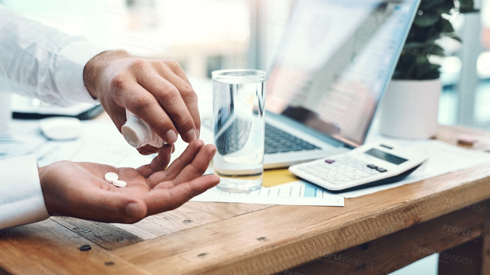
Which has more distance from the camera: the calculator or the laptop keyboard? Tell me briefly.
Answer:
The laptop keyboard, I'd say.
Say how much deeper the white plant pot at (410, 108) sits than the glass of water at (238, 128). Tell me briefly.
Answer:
Something like 25.4 cm.
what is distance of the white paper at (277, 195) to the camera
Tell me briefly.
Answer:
Looks like 74.6 cm.
